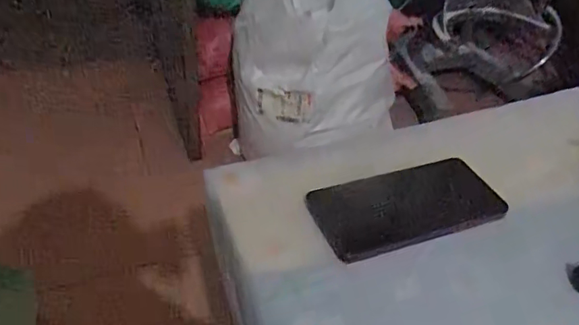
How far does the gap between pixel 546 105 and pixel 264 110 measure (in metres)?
0.581

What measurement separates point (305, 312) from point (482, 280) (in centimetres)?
14.5

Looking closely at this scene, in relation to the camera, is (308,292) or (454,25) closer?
(308,292)

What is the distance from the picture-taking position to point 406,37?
1361 mm

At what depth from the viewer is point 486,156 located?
49.6cm

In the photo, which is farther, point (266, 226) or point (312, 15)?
point (312, 15)

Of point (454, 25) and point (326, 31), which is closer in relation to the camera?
point (326, 31)

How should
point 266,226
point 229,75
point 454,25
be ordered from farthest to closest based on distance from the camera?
point 454,25
point 229,75
point 266,226

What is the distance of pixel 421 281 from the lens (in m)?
0.393

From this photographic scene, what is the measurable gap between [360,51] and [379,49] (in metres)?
0.039

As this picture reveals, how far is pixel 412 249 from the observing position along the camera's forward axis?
41.0 cm

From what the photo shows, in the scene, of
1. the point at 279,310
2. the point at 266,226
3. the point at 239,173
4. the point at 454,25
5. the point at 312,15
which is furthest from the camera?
the point at 454,25

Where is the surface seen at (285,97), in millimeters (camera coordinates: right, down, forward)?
(-7, -128, 1005)

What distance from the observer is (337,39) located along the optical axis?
0.995 meters

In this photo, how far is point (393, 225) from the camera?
41.8 cm

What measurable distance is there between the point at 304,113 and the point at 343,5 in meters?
0.277

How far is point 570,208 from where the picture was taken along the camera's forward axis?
46.4 cm

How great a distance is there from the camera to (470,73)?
58.79 inches

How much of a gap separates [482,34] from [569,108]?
95.4 centimetres

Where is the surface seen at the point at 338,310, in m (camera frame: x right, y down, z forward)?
(0.035, 0.106, 0.366)

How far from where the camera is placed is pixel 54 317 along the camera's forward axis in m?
0.292

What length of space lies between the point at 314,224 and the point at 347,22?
2.716ft

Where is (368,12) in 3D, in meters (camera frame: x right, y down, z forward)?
(0.178, -0.340, 1.157)
